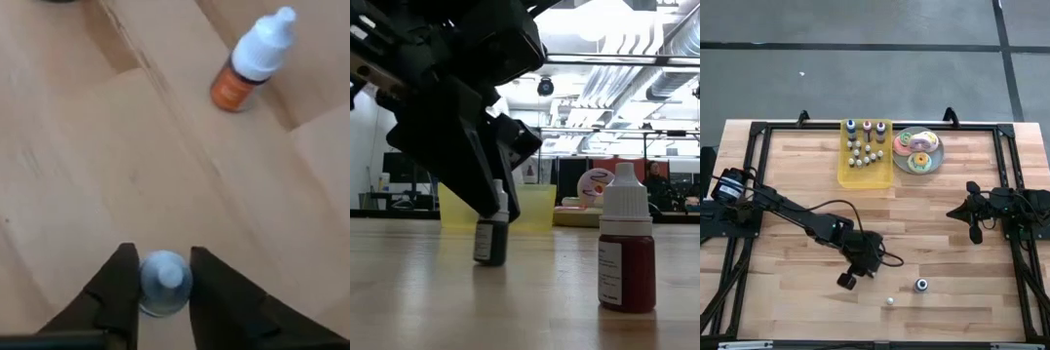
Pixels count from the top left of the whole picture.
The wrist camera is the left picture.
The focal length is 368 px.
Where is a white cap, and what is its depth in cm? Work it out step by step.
Location: (164, 278)
Opposite edges: (165, 316), (167, 251)
Size in pixels = sqrt((167 - 165)^2 + (316 - 251)^2) = 65 px
Real size ≈ 1.6 cm
Distance = focal length * real size / size in pixels = 368 * 1.6 / 65 = 9.1 cm
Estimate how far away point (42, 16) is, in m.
0.161
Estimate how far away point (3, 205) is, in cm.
13.3
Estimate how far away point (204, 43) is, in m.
0.170
